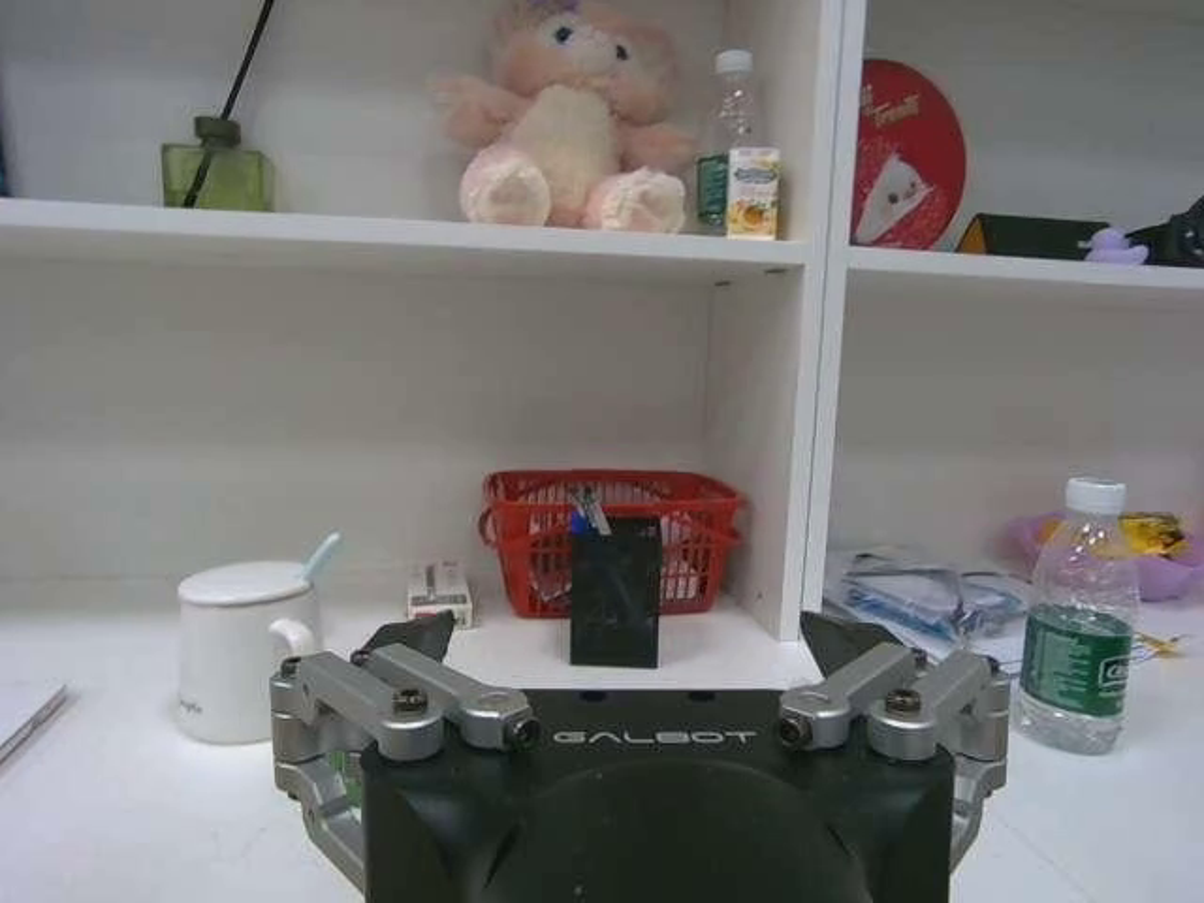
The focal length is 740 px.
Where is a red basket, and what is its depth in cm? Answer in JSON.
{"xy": [546, 546], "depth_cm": 66.9}
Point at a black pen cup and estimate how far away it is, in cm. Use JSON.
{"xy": [616, 593], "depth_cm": 57.7}
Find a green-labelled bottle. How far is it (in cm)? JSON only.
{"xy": [1073, 619], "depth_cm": 47.1}
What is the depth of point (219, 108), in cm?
72.7
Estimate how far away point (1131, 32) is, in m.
0.877
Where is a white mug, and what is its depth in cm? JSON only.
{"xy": [241, 649], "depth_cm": 45.3}
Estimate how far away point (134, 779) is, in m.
0.421
